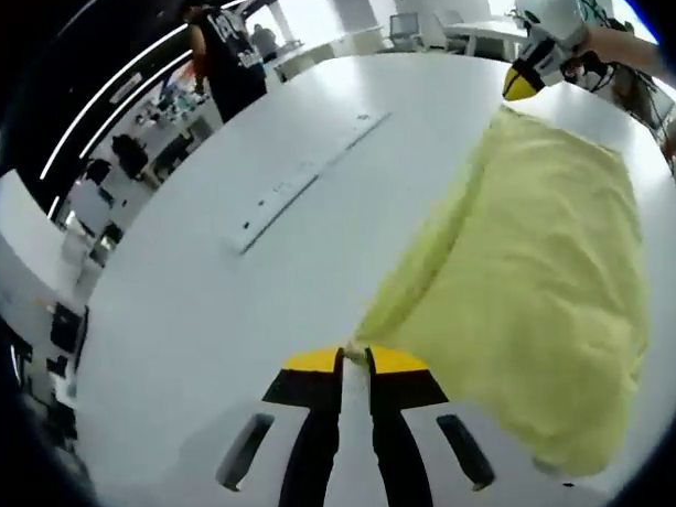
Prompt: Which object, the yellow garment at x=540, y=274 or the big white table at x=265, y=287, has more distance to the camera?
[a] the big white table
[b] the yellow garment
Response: a

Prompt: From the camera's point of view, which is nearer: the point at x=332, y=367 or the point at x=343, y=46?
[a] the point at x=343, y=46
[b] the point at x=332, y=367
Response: b

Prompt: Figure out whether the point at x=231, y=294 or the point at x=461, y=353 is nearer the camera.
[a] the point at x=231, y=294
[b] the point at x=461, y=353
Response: b

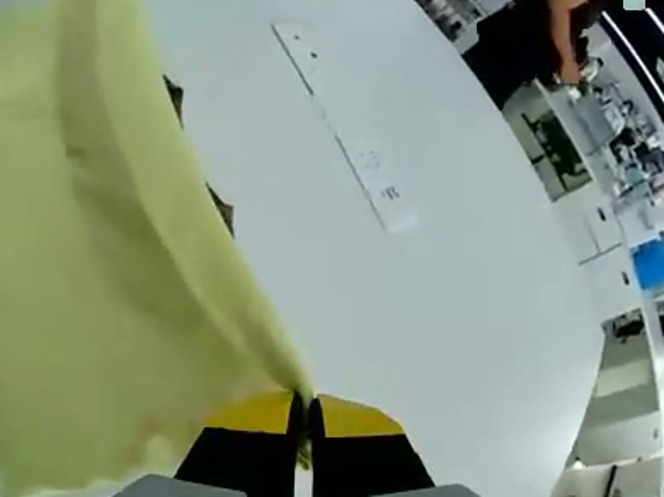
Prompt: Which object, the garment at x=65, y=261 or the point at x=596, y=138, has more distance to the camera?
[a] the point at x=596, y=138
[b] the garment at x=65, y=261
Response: a

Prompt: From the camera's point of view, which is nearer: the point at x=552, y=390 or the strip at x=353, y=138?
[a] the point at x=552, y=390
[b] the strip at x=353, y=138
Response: b

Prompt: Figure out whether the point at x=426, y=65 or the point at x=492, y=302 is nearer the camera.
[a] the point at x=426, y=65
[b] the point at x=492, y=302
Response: b

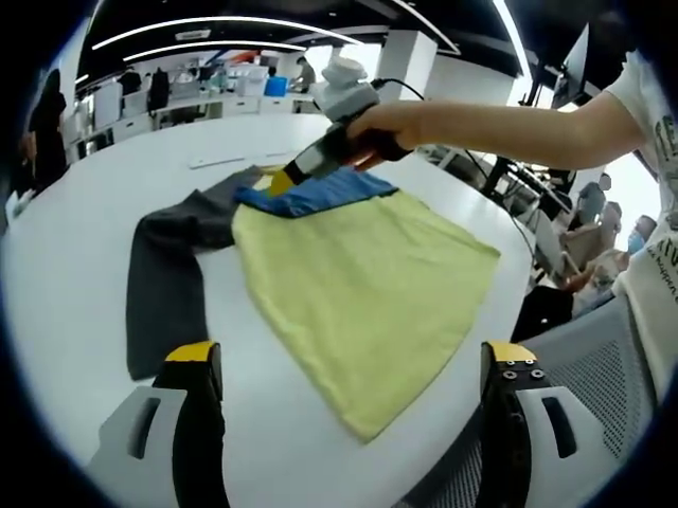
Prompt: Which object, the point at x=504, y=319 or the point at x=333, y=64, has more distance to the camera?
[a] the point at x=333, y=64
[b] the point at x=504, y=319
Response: b

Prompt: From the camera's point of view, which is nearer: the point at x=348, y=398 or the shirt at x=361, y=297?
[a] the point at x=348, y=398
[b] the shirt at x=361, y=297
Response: a

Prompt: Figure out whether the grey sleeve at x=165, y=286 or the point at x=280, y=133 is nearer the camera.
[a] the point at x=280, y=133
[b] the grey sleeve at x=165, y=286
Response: b

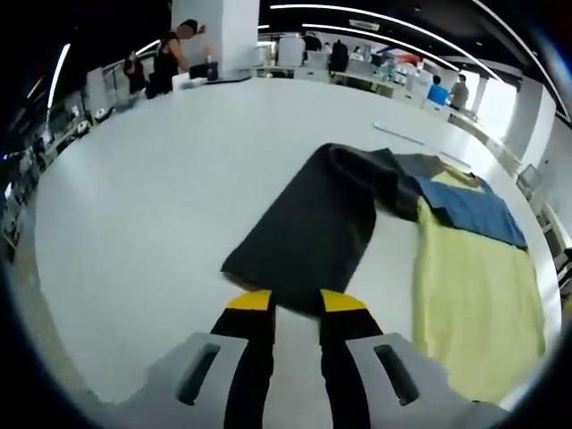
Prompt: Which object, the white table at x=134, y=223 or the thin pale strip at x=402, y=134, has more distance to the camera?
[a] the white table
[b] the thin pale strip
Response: b

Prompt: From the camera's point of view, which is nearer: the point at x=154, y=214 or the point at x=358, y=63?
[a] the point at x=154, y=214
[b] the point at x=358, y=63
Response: a

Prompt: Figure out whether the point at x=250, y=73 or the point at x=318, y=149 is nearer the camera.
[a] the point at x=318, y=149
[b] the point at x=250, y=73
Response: a

